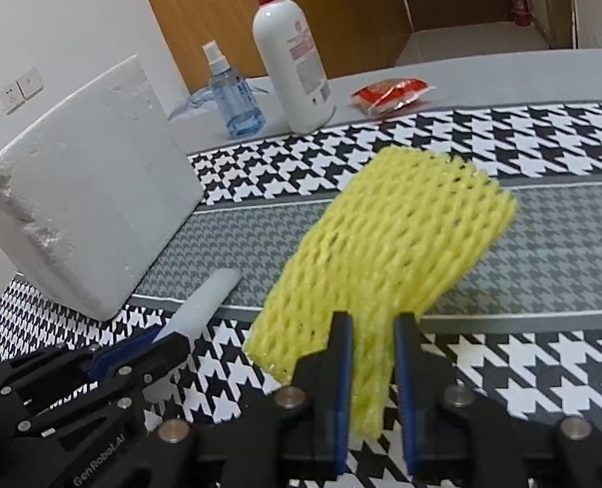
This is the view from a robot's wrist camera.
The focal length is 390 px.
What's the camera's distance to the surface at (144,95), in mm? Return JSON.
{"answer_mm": 307}
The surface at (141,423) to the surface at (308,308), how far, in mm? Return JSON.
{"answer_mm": 91}
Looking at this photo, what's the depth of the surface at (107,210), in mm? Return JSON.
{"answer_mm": 285}
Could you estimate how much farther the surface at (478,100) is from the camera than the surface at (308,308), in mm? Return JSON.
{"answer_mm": 190}
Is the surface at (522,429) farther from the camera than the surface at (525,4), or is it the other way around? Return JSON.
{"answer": "surface at (525,4)"}
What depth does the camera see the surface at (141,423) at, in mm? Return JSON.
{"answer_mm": 142}
